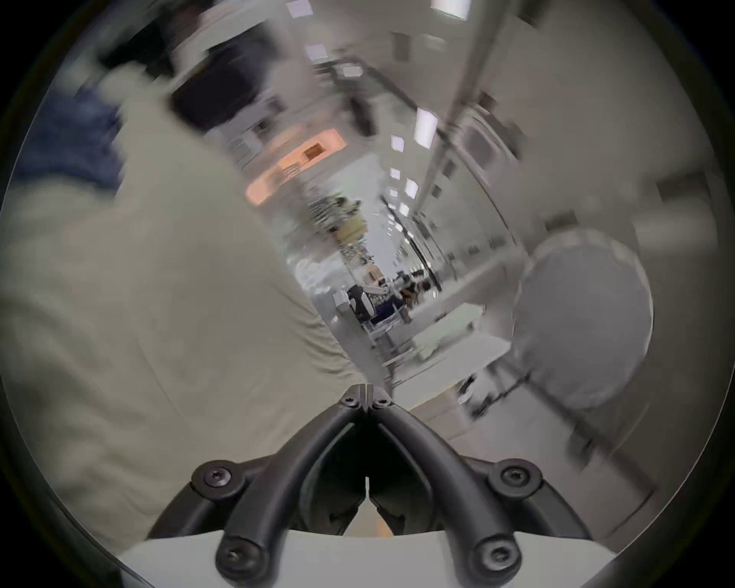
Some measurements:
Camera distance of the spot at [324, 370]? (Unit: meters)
0.740 m
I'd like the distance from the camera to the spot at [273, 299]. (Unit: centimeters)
63.5 cm
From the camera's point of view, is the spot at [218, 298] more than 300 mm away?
yes
